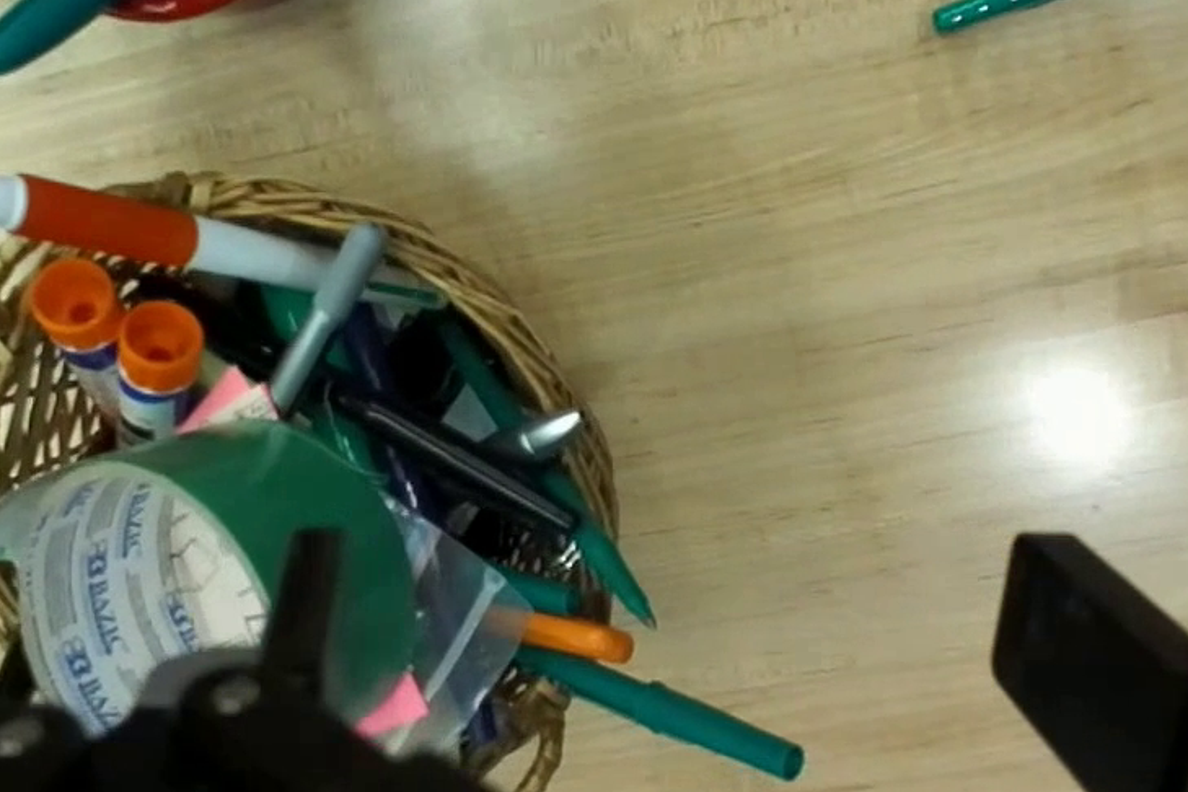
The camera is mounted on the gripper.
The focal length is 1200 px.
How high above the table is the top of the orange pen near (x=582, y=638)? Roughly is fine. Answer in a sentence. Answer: It reaches 5 in.
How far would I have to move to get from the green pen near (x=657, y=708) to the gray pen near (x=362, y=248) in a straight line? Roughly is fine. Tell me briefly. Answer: Roughly 5 in in a straight line.
